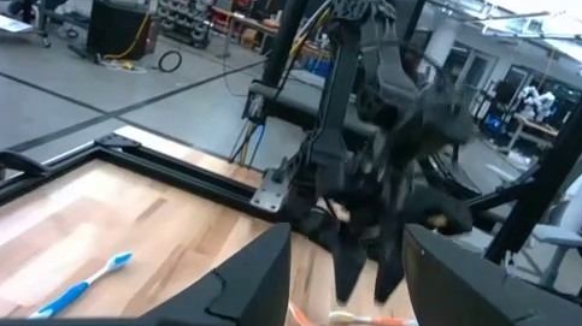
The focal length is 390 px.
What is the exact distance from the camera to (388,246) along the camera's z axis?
36.1cm

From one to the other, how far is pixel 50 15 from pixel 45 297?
4.479m

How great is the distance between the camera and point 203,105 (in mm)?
3865

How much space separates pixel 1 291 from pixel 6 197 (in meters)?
0.165

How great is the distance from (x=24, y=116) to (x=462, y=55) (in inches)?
163.51

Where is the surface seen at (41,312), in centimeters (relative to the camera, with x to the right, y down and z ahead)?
(-23.9, 14.4, 38.2)

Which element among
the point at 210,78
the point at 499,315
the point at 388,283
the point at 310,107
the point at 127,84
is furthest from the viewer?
the point at 210,78

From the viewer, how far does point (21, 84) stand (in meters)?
2.914

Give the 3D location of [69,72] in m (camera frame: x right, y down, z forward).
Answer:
(-1.890, -0.771, 3.437)

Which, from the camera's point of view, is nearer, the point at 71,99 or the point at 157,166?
the point at 157,166

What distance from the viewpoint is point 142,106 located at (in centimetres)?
333.7

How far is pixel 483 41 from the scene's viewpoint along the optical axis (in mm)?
4252

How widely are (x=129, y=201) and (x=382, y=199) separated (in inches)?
15.86

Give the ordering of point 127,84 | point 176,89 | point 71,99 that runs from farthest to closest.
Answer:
1. point 176,89
2. point 127,84
3. point 71,99

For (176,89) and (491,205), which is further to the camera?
(176,89)

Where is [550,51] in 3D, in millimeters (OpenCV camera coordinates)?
(2817, -1218, 4081)

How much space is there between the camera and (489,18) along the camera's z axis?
13.694 ft

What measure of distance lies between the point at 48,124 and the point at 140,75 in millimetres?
1670

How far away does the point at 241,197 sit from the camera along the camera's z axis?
0.702m

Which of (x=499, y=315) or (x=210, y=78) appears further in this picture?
(x=210, y=78)

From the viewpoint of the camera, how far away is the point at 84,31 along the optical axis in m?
4.259

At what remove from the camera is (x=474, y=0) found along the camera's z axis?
164.26 inches

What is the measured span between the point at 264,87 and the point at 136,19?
3587mm
